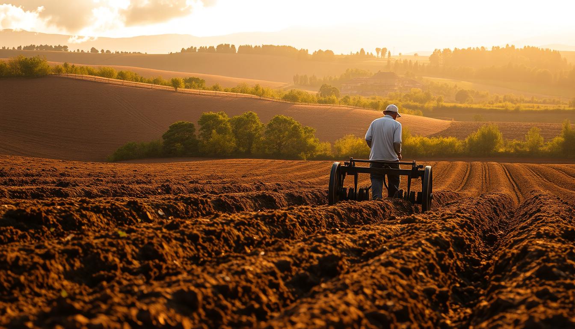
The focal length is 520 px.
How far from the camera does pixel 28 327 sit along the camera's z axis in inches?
153

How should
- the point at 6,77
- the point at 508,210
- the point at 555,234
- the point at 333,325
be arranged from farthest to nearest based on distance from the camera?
the point at 6,77, the point at 508,210, the point at 555,234, the point at 333,325

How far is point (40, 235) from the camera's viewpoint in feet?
25.2

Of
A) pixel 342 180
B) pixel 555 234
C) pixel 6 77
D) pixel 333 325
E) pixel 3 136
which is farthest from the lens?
pixel 6 77

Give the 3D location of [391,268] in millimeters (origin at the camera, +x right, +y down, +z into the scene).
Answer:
(1160, 1155, 5773)

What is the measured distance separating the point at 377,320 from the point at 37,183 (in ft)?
52.9

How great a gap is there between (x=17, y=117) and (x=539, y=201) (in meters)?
62.3

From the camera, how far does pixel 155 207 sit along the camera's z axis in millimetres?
10312

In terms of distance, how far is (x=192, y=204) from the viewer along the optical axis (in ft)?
36.1

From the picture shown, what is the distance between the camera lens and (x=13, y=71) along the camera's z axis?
78.4m

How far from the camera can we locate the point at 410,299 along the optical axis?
518 cm

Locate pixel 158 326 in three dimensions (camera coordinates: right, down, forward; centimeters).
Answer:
(-103, 129, 413)

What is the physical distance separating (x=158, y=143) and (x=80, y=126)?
18.5 meters

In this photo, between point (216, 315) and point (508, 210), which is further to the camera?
point (508, 210)

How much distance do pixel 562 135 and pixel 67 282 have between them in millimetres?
55013

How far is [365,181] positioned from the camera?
90.9 ft

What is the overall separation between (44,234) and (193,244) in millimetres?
2463

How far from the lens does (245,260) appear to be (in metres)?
6.05

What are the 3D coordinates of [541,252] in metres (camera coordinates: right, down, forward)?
(3.39, 1.18, 6.92)

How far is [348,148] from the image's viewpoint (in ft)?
169

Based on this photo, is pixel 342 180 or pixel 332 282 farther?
pixel 342 180

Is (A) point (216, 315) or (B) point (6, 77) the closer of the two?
(A) point (216, 315)

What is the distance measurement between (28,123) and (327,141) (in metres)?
36.0
